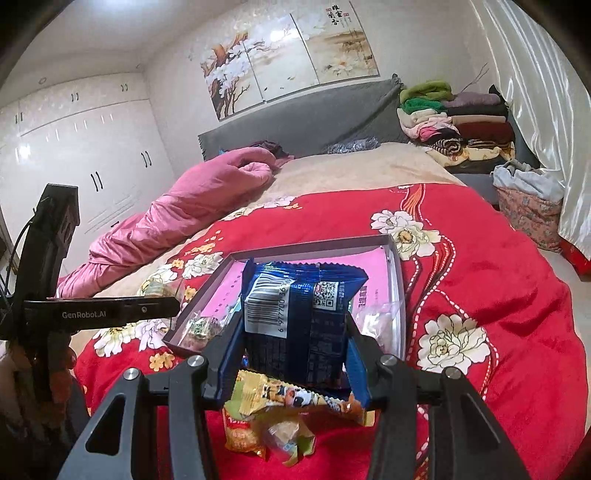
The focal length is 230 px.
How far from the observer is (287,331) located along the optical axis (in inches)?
3.89

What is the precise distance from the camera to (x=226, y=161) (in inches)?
43.36

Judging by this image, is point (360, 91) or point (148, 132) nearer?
point (360, 91)

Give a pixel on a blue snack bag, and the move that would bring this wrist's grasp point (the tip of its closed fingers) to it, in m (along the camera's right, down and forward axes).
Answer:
[296,318], offset (0.000, -0.010, -0.032)

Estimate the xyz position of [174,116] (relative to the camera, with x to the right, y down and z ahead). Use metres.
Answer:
(-1.538, -1.839, 2.216)

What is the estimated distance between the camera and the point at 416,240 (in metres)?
0.340

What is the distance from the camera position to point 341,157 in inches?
55.37

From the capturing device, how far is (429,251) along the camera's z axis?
0.300m

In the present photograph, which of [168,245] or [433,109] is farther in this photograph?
[433,109]

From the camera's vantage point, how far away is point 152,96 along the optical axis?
2102 millimetres

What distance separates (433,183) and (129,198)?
2.725 m

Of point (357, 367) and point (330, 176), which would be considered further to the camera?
point (330, 176)

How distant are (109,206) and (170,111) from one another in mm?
1483

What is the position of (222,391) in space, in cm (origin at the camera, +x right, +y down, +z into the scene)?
(-2.4, 4.5, 6.4)

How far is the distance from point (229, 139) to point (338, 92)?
1.221 m

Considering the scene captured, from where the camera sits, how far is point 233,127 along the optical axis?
2081mm

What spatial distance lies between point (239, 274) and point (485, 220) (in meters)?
0.479

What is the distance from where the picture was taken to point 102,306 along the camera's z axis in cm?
10.6
